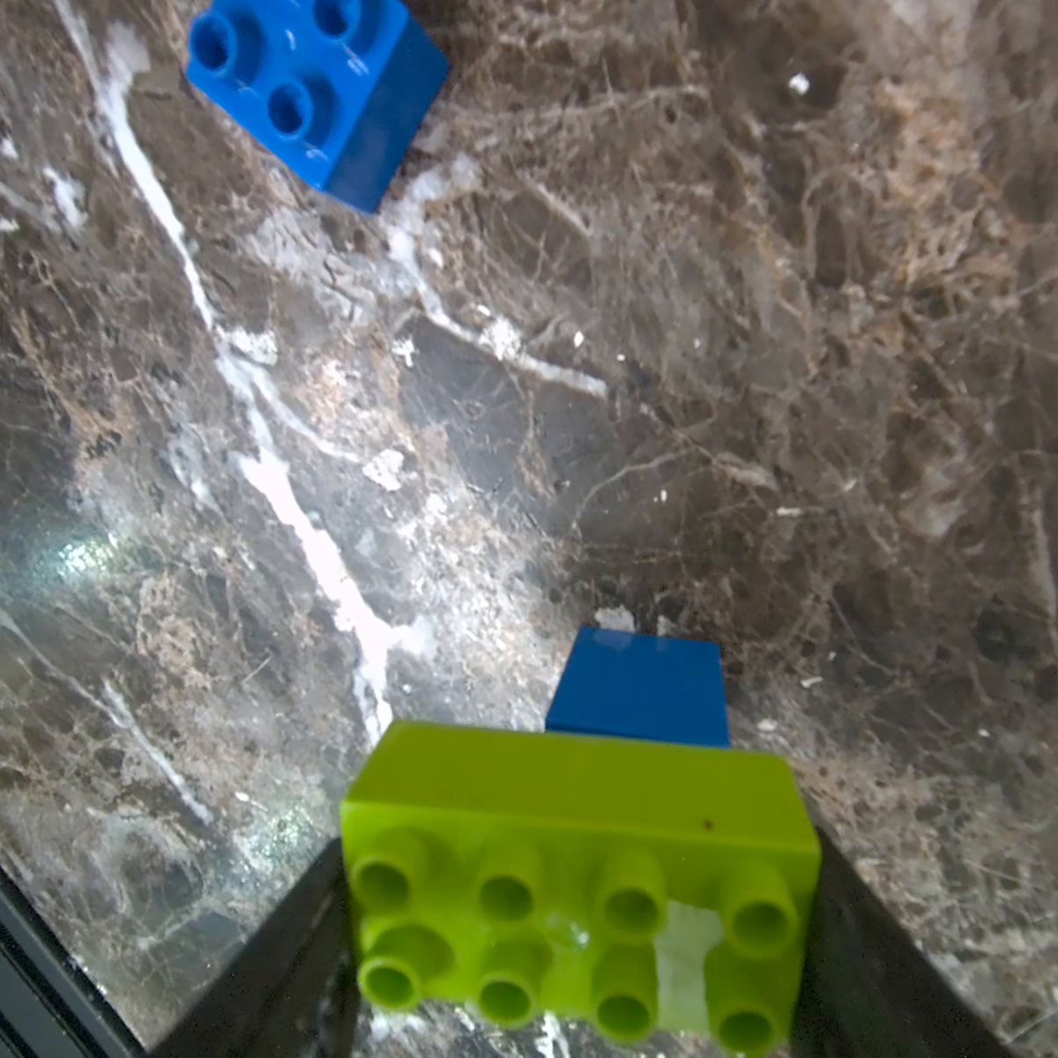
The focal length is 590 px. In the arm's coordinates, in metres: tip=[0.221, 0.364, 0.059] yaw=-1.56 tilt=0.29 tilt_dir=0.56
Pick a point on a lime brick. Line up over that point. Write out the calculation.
Lime brick: pixel (580, 875)
Spot straight below the gripper: (579, 864)
Gap right in the image ≈ 0.002 m
Gap up in the image ≈ 0.011 m
Image right, in the arm's axes = (cos(yaw), sin(yaw)) = (cos(-1.56), sin(-1.56)) = (0.011, -1.000)
Image up, in the arm's axes = (-sin(yaw), cos(yaw)) = (1.000, 0.011)
Move = gap right × image right + gap up × image up = 0.002 × (0.011, -1.000) + 0.011 × (1.000, 0.011) = (0.011, -0.002) m
Target = tip + move = (0.221, 0.364) + (0.011, -0.002) = (0.232, 0.362) m
Length of the move = √(0.011² + (-0.002)²) = 0.011 m
Already lined up (within 0.02 m)? 0.011 < 0.02, so yes
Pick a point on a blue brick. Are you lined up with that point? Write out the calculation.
Blue brick: pixel (639, 685)
Spot straight below the gripper: (579, 864)
Gap right in the image ≈ 0.007 m
Gap up in the image ≈ 0.016 m
Image right, in the arm's axes = (cos(yaw), sin(yaw)) = (cos(-1.56), sin(-1.56)) = (0.011, -1.000)
Image up, in the arm's axes = (-sin(yaw), cos(yaw)) = (1.000, 0.011)
Move = gap right × image right + gap up × image up = 0.007 × (0.011, -1.000) + 0.016 × (1.000, 0.011) = (0.016, -0.007) m
Target = tip + move = (0.221, 0.364) + (0.016, -0.007) = (0.237, 0.357) m
Length of the move = √(0.016² + (-0.007)²) = 0.017 m
Lined up (within 0.02 m)? 0.017 < 0.02, so yes
